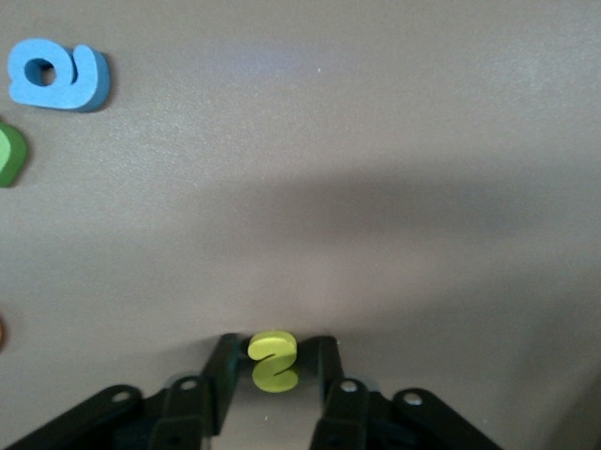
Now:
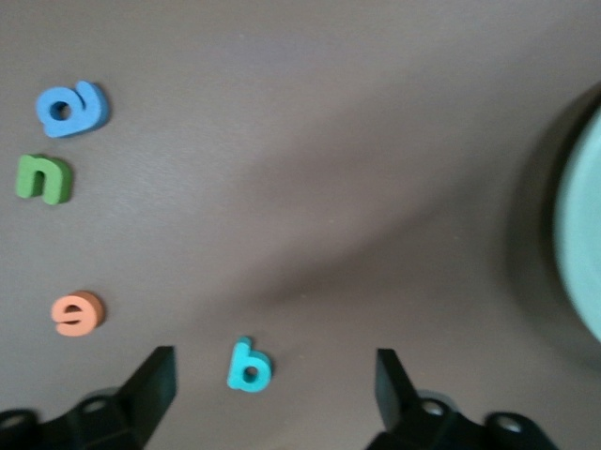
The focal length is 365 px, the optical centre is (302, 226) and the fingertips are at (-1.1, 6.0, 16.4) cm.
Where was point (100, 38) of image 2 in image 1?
[133, 0]
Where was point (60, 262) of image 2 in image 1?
out of view
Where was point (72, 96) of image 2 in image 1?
[64, 59]
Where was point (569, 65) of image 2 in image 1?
out of view
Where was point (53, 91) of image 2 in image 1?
[41, 43]
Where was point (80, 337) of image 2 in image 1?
out of view
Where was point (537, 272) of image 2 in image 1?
out of view
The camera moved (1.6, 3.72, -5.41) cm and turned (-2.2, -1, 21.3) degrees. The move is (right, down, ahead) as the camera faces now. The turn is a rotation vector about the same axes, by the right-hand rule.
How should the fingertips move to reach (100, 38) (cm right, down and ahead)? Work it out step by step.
In image 1: (133, 0)
Lens distortion: small
With the camera's turn undone = (133, 0) rotated by (2.2, 1, -21.3) degrees = (63, 60)
Disparity in x = 63 − 100 = -37 px
Pixels from centre = 63 − 302 = -239 px
Depth = (focal length × move right − pixels from centre × move ahead) ÷ disparity = (365 × 1.6 − (-239) × (-5.41)) ÷ (-37) = (584 − 1292.99) ÷ (-37) = -708.99 ÷ (-37) = 19.2 cm
Right of the camera ≈ -10.8 cm
Down from the camera ≈ -10.1 cm
From the fingertips = (right, down, depth) − fingertips = (-10.8, -10.1, 19.2) − (-1.1, 6.0, 16.4) = (-9.7, -16.1, 2.8) cm
Is that point where the fingertips would close? no
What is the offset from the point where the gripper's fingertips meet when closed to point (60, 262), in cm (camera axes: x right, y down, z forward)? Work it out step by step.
In image 1: out of view, so can't triangulate
Estimated depth ≈ 21.4 cm
Right of the camera ≈ -14.4 cm
Down from the camera ≈ 2.2 cm
From the fingertips = (right, down, depth) − fingertips = (-14.4, 2.2, 21.4) − (-1.1, 6.0, 16.4) = (-13.3, -3.8, 5.0) cm
Is that point where the fingertips would close? no
